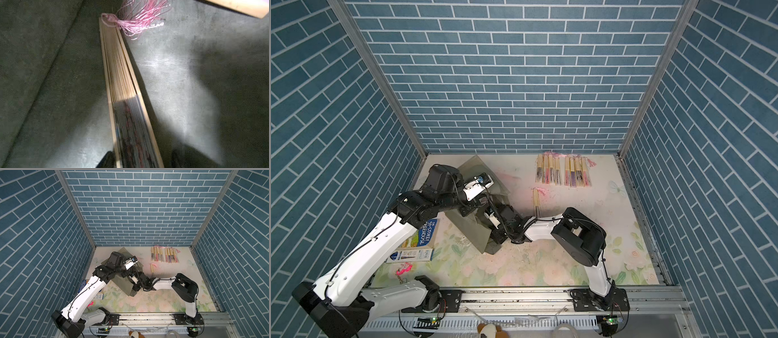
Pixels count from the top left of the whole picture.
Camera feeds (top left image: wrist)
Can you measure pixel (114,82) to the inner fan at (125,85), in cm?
1.2
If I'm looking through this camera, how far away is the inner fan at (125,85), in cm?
10.4
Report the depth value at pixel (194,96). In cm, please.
9.9
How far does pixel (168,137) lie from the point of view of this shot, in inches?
3.7
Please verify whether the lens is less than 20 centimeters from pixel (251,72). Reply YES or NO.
YES
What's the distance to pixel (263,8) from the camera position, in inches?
3.8
